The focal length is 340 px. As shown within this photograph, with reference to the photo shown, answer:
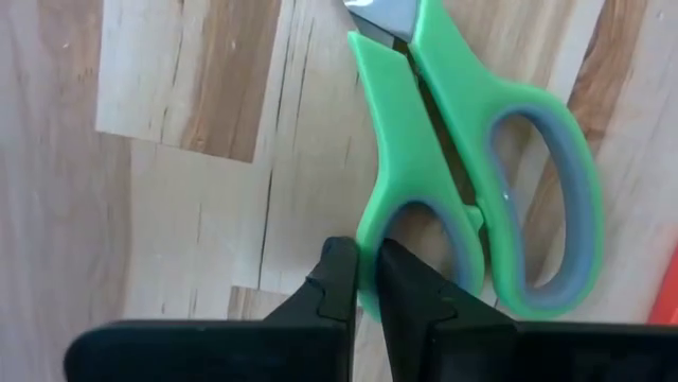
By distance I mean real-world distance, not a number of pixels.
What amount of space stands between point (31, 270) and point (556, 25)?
0.175m

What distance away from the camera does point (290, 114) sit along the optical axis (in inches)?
3.89

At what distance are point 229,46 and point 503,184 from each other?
8.7 centimetres

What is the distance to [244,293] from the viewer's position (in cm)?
11.3

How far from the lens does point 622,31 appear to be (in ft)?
0.313

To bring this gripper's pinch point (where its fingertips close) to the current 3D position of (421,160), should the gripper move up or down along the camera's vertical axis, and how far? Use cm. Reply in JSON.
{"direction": "up", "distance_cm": 2.8}

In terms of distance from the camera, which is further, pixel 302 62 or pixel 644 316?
pixel 644 316

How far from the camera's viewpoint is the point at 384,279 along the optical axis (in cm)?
8.7

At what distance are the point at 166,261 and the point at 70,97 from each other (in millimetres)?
55

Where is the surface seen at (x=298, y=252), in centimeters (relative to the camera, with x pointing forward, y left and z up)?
(11.0, 1.4, -1.9)

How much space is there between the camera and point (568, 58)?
0.319ft

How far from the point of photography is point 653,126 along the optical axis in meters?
0.103

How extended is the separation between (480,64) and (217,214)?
0.089 meters

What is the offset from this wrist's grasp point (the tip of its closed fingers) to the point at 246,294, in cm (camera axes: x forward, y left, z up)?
(0.4, 4.2, -1.4)

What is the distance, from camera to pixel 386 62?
0.306 feet

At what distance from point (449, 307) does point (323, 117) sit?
0.062 m

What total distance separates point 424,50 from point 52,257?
0.130 m

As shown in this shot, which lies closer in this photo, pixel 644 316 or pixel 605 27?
pixel 605 27

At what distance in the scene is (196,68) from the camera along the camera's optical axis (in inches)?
3.72

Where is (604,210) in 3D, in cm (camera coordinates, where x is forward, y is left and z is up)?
(11.0, -8.6, -0.5)

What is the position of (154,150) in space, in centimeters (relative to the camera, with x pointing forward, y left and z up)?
(10.0, 5.5, 1.3)

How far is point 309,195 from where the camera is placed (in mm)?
106

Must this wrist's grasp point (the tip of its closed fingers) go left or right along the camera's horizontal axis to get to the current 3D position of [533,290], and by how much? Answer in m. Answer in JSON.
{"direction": "right", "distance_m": 0.051}

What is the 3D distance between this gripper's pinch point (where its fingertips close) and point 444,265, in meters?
0.023
